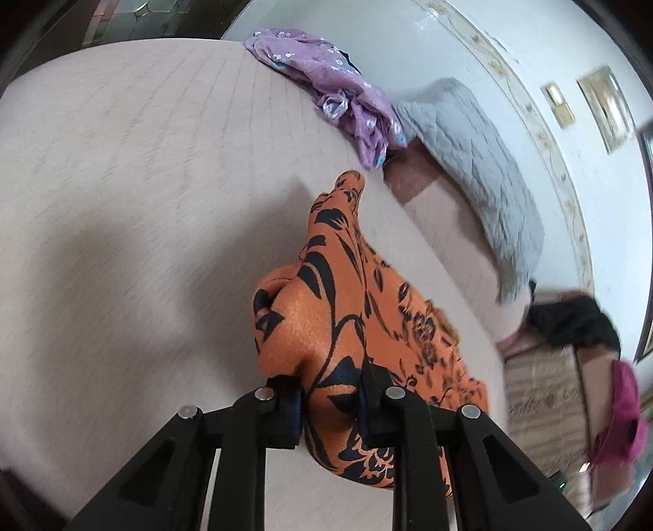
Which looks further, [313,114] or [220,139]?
[313,114]

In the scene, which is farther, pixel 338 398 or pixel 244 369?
pixel 244 369

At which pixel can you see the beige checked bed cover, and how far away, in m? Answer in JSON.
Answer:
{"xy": [143, 184], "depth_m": 0.149}

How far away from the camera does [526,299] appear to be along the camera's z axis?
68.1cm

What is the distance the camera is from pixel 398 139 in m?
0.455

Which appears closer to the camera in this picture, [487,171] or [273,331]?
[273,331]

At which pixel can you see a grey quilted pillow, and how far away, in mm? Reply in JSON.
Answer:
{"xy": [474, 163], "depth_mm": 459}

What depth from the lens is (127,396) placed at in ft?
0.320

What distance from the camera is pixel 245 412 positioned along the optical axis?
6.5 cm

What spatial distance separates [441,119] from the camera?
16.94 inches

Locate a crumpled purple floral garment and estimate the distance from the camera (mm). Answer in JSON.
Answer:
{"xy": [327, 82], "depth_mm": 397}

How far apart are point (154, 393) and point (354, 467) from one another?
118 millimetres

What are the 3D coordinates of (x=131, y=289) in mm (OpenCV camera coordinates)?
(-124, 6, 124)

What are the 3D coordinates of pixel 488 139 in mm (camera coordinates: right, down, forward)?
(449, -390, 502)

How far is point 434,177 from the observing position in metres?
0.542

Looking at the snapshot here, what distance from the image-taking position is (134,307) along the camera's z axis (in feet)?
0.399

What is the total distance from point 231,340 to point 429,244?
608 millimetres

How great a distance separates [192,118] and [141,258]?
0.184m

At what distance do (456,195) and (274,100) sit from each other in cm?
47.6

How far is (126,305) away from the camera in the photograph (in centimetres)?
11.8
